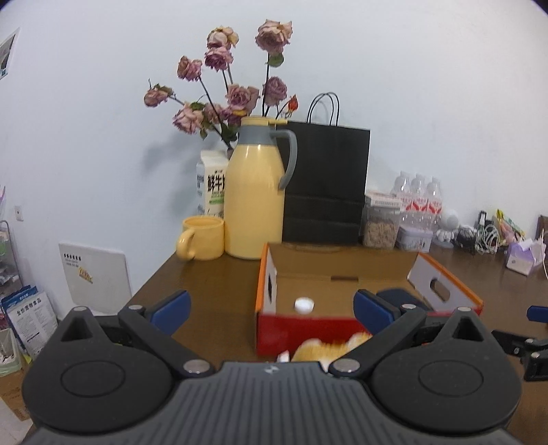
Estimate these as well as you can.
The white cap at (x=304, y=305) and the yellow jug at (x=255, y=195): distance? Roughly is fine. The real-world distance between the white cap at (x=304, y=305) and the yellow jug at (x=255, y=195) is approximately 0.25 metres.
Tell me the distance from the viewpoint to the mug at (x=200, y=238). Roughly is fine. Seen from the camera, the mug at (x=200, y=238) lies at a depth of 0.53 metres.
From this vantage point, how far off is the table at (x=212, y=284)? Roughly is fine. The distance between the camera and the table at (x=212, y=284) comes out to 0.45 metres.
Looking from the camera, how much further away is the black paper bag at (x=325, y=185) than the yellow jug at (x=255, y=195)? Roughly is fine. The offset in depth of the black paper bag at (x=325, y=185) relative to the yellow jug at (x=255, y=195) is 0.13 metres.
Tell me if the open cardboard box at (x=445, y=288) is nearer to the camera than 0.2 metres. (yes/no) no
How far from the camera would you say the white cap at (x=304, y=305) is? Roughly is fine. The depth at the white cap at (x=304, y=305) is 0.39 metres.
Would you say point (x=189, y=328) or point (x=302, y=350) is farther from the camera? Measured from the camera, the farther of point (x=189, y=328) and point (x=302, y=350) is point (x=189, y=328).
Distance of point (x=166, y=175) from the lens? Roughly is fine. From the viewpoint of this photo, point (x=166, y=175) is 0.79 metres away.
